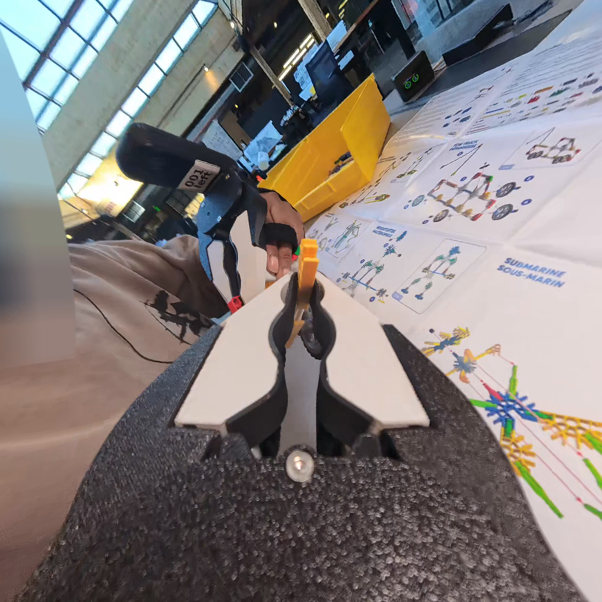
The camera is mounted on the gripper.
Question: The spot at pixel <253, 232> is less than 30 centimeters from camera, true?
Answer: yes

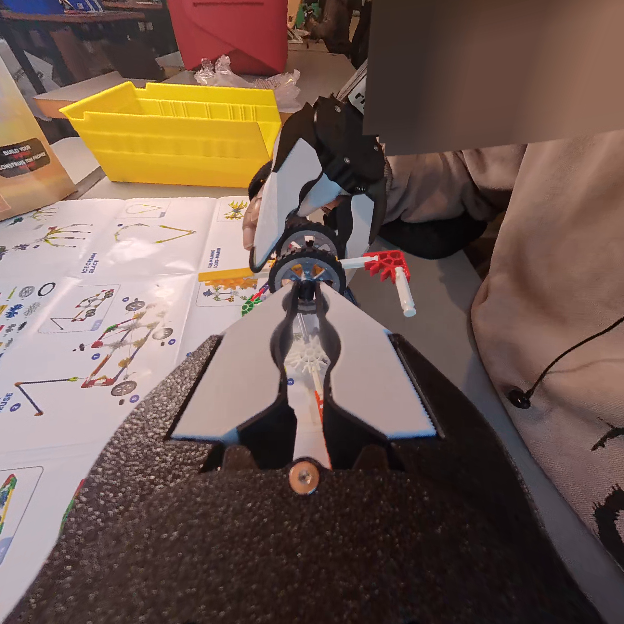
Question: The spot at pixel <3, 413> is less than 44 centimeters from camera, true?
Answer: yes

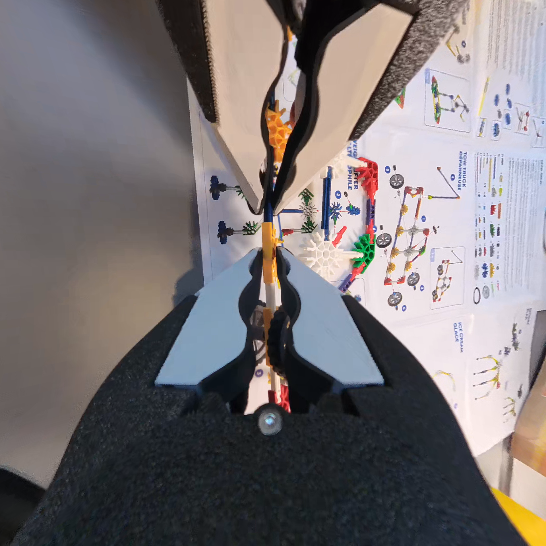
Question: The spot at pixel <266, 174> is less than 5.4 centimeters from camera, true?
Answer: no

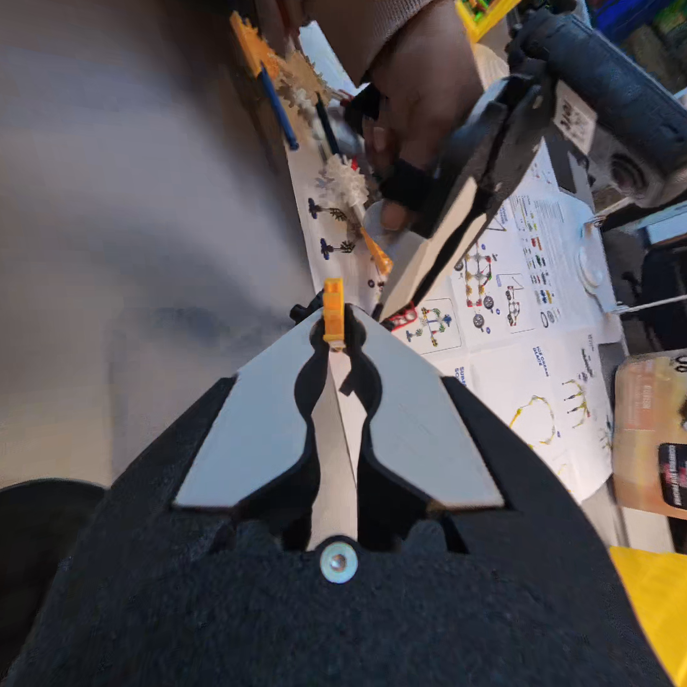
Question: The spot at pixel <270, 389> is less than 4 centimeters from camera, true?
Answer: no

